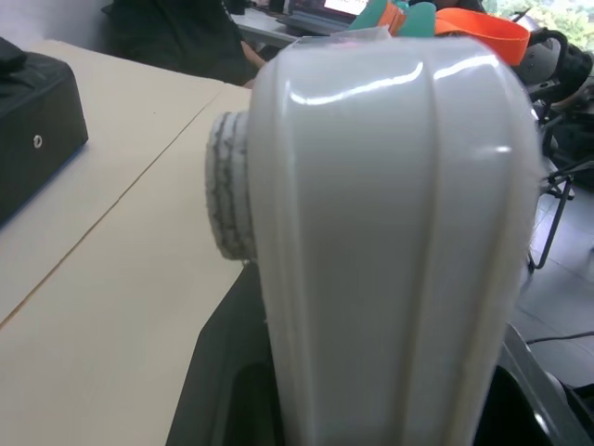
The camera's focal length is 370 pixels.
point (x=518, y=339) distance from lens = 7.1cm
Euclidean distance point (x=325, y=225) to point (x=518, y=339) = 4.8cm
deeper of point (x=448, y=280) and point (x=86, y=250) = point (x=86, y=250)
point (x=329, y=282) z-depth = 5.8cm
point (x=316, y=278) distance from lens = 5.8cm
